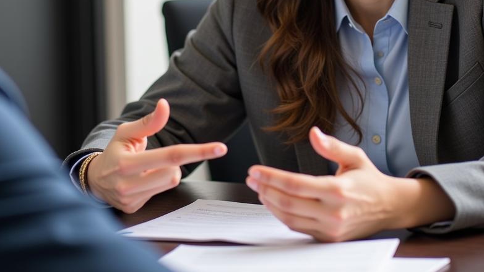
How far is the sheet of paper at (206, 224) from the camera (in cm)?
134.9
